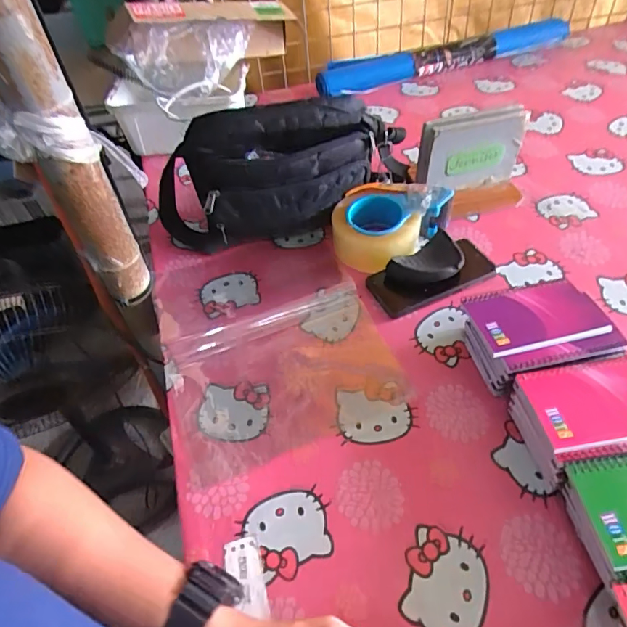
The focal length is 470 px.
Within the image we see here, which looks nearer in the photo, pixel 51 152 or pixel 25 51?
pixel 25 51

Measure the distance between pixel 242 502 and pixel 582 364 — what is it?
0.367 m

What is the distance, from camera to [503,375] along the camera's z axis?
0.494 meters

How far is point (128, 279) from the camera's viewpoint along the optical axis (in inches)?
24.16

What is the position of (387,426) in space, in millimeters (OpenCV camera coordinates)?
(79, 120, 504)

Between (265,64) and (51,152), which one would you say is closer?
(51,152)

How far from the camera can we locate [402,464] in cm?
47.6

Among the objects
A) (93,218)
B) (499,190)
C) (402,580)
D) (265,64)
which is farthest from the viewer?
(265,64)

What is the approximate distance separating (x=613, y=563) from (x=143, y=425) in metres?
1.318

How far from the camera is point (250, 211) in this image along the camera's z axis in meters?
0.664

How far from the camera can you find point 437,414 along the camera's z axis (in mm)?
510

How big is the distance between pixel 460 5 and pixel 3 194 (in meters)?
1.655

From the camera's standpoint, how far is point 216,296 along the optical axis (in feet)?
2.102

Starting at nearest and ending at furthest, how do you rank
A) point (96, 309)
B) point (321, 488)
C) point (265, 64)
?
point (321, 488) < point (265, 64) < point (96, 309)

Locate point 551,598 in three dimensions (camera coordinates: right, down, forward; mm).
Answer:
(199, 239, 396)

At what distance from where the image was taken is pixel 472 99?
972mm

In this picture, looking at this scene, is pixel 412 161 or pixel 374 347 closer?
pixel 374 347

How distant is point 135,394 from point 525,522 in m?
1.367

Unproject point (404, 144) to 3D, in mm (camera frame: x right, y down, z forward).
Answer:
(166, -308, 860)

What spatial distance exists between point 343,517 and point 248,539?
91 mm

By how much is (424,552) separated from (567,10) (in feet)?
4.385

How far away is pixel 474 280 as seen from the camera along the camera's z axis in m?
0.612

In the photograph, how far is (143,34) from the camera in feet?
2.364
